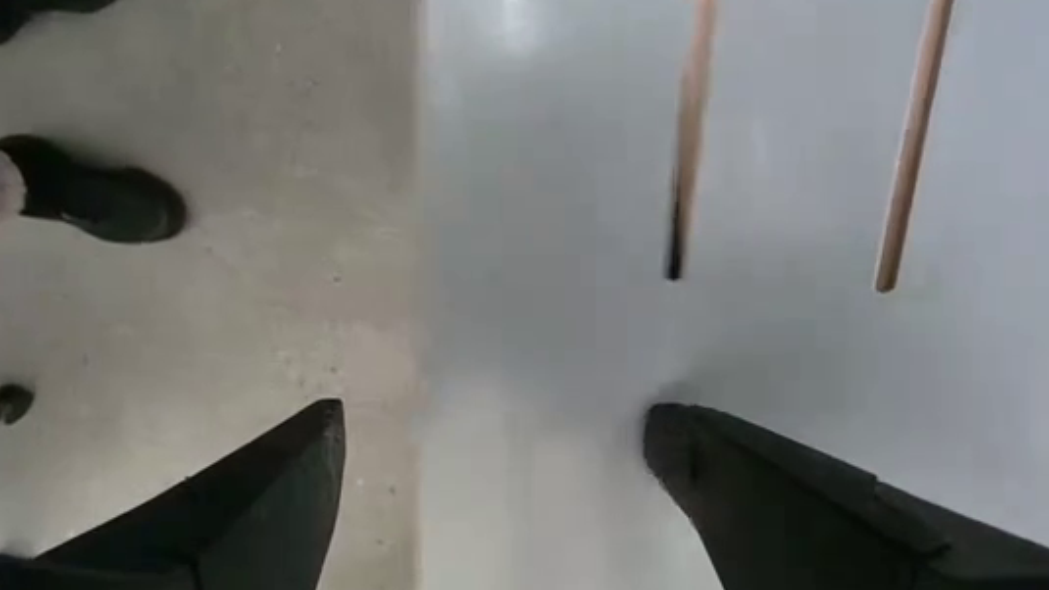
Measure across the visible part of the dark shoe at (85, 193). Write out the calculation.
True size ≈ 8.7 cm
Endpoints: (76, 225), (94, 167)
Apparent size = √((94 − 76)² + (225 − 167)²) = 61 px
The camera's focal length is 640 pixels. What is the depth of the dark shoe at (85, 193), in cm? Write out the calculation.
Depth = focal length × true size ÷ apparent size = 640 × 8.7 ÷ 61 = 91.3 cm
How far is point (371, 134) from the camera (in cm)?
89.0
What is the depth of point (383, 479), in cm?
104.9
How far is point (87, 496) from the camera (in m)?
1.13
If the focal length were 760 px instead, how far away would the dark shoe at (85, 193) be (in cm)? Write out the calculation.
Depth = focal length × true size ÷ apparent size = 760 × 8.7 ÷ 61 = 108.4 cm
